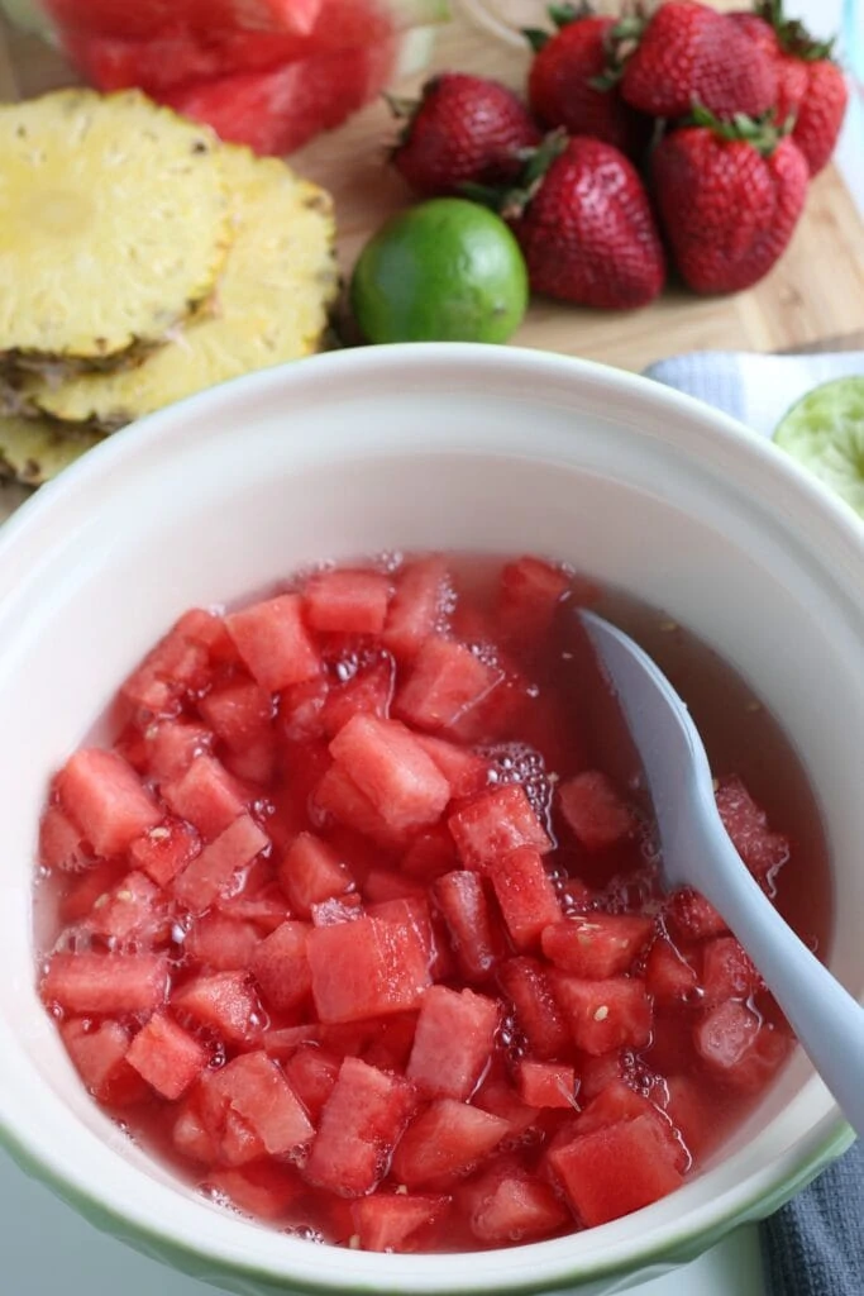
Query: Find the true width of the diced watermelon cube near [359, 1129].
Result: 0.7 inches
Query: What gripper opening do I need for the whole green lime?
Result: 1.9 inches
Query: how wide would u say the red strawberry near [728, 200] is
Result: 1.7 inches
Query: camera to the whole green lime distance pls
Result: 22.5 inches
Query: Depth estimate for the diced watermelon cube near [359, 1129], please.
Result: 17.2 inches
